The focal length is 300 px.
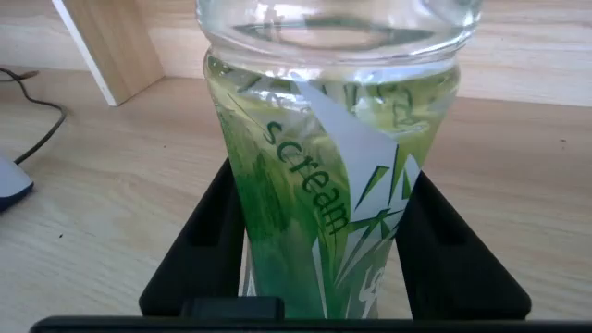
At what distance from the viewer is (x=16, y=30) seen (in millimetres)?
562

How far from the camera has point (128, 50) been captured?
1.414 ft

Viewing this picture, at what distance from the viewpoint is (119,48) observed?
42.0cm

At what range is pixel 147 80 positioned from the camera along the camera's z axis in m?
0.465

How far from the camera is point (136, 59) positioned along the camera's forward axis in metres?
0.444

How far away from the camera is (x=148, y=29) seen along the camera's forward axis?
0.447m

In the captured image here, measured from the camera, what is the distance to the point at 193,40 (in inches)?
16.75

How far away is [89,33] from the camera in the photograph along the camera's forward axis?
0.382 meters

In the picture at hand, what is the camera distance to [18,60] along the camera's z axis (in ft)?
2.041
